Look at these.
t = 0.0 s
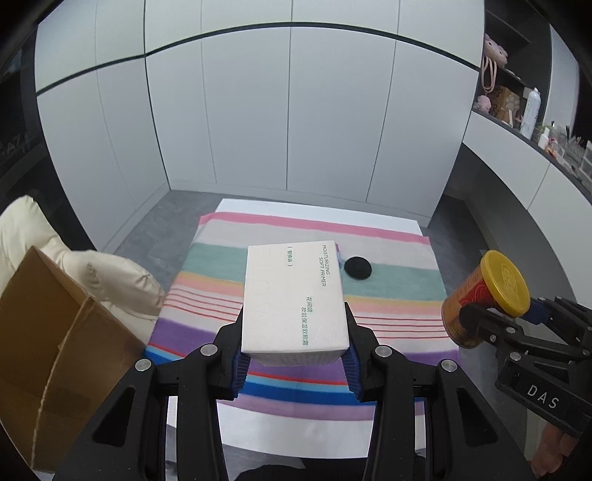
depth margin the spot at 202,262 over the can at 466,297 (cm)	31
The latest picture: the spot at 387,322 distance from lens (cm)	36
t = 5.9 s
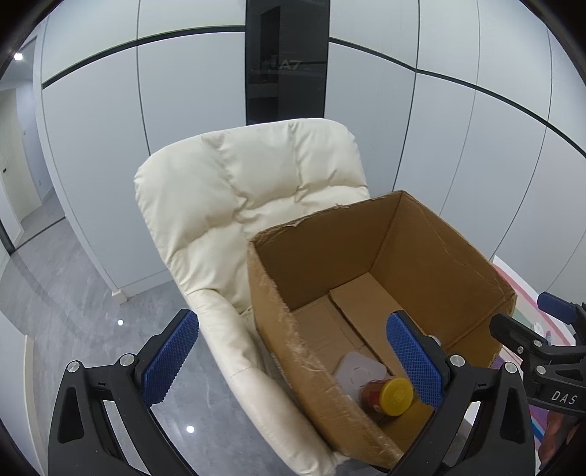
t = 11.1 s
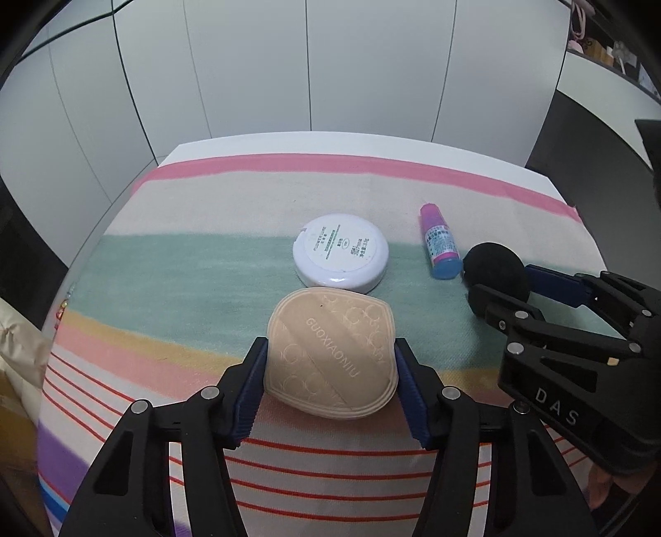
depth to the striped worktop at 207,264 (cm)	16
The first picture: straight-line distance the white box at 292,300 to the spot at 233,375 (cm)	4
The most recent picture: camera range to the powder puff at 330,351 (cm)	11
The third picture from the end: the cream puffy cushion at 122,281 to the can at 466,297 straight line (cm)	50
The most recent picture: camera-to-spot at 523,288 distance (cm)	13
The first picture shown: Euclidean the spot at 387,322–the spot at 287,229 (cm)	29
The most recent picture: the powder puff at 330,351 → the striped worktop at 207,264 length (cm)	11
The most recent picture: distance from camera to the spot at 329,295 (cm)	12
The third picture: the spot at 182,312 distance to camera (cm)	14
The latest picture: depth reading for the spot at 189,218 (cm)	18
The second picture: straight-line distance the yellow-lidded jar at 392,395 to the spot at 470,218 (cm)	135
